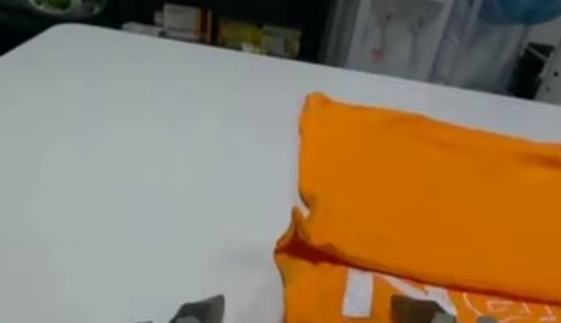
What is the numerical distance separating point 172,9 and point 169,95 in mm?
1420

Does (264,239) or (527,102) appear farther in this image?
(527,102)

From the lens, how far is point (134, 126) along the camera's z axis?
1.258ft

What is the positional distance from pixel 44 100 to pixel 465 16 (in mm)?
1635

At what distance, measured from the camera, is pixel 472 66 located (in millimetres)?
1966

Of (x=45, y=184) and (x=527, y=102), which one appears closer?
(x=45, y=184)

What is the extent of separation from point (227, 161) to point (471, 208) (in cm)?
19.0

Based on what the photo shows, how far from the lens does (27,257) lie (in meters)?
0.238

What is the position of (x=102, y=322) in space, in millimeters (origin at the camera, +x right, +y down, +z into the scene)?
(-82, 74, 209)

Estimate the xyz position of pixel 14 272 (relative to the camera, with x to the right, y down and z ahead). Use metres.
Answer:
(-0.132, 0.055, 0.228)

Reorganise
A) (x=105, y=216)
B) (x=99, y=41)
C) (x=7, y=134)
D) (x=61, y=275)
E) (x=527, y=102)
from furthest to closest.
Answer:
(x=527, y=102)
(x=99, y=41)
(x=7, y=134)
(x=105, y=216)
(x=61, y=275)

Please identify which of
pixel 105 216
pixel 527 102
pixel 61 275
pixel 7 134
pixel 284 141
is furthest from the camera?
pixel 527 102

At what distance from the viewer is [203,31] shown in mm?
1798

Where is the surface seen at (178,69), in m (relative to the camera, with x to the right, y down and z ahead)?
(-0.111, -0.098, 0.514)

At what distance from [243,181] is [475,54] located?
187.0 centimetres

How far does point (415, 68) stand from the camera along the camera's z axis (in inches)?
63.48

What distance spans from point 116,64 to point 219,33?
137.8 cm

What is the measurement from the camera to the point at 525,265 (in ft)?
0.965

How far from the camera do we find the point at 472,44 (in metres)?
1.929

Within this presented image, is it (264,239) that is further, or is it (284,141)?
(284,141)

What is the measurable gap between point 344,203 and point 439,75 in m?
1.810

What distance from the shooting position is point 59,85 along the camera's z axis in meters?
0.429

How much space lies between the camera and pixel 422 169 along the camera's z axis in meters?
0.390
